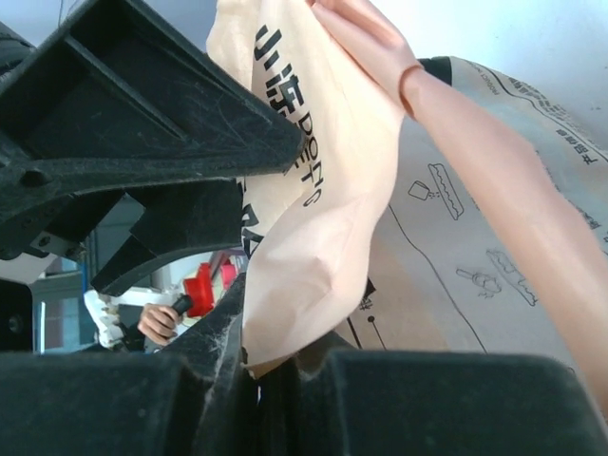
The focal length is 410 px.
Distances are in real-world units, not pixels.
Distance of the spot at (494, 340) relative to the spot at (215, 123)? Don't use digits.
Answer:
one hundred thirty millimetres
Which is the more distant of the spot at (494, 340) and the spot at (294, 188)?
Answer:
the spot at (494, 340)
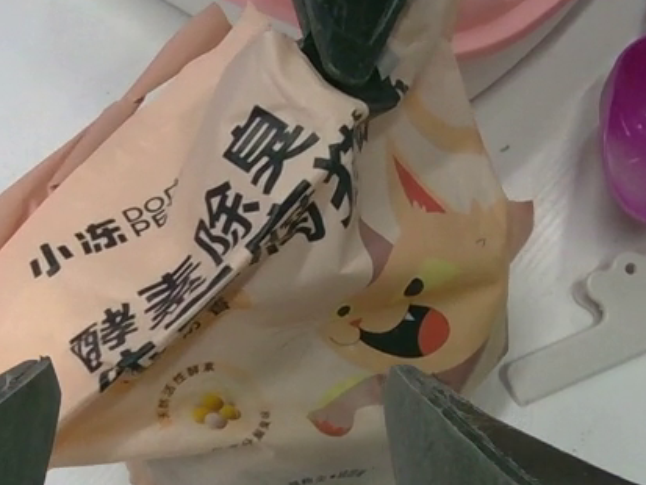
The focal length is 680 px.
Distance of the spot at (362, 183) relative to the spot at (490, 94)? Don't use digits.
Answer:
two hundred thirty-two millimetres
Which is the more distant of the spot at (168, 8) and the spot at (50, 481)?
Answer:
the spot at (168, 8)
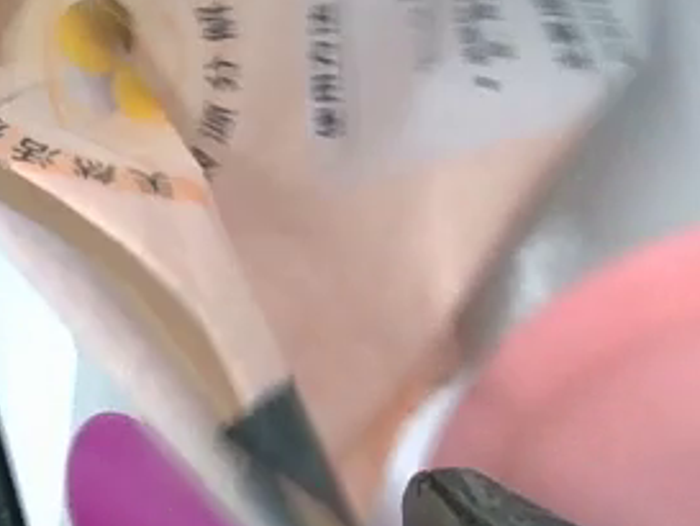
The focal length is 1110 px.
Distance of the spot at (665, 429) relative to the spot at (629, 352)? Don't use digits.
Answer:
thirteen millimetres
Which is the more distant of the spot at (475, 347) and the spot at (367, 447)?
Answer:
the spot at (475, 347)
